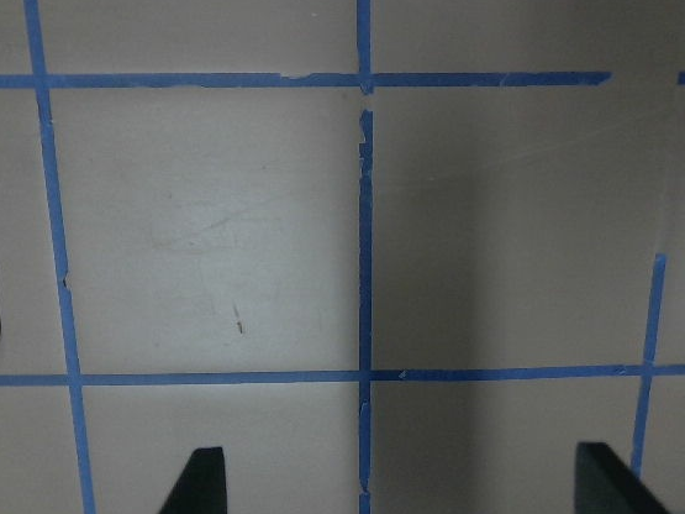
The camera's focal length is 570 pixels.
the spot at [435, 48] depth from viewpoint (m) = 0.421
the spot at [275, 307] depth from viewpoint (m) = 0.468
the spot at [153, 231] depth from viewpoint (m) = 0.452
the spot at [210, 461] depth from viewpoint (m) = 0.137
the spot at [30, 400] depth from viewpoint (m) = 0.485
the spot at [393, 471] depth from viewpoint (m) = 0.504
